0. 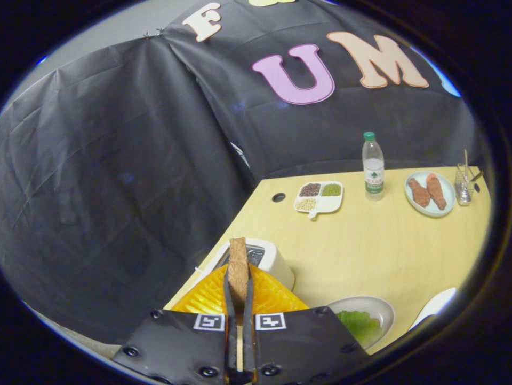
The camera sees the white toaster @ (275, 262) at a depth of 248 mm.
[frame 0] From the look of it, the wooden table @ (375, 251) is 316 mm from the camera.
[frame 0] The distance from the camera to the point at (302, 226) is 493 mm.
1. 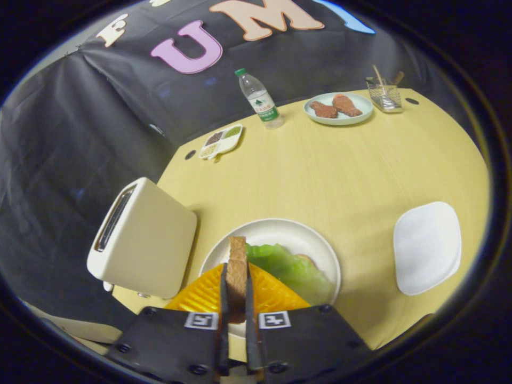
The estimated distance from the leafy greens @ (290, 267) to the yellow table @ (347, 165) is 230 mm.
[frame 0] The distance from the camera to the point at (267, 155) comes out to 818 mm.
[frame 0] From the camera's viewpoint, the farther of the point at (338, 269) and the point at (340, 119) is the point at (340, 119).
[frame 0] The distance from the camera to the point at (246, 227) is 587 mm.
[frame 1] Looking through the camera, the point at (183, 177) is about 533 mm away.
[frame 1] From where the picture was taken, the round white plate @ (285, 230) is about 248 mm away.
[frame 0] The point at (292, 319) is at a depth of 61 mm.
